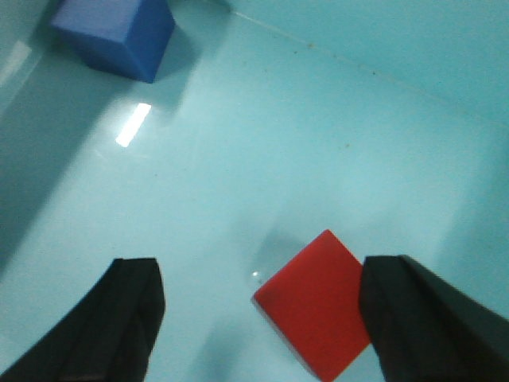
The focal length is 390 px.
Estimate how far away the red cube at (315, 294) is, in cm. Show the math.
Real size ~ 3.3 cm
Edge pixels: (288, 263), (363, 348)
Size in pixels = sqrt((363 - 288)**2 + (348 - 263)**2) = 113 px
Distance from the camera = focal length * real size / size in pixels = 390 * 3.3 / 113 = 11.4 cm
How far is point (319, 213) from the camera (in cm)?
18.0
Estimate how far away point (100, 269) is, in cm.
17.8
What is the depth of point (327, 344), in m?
0.12
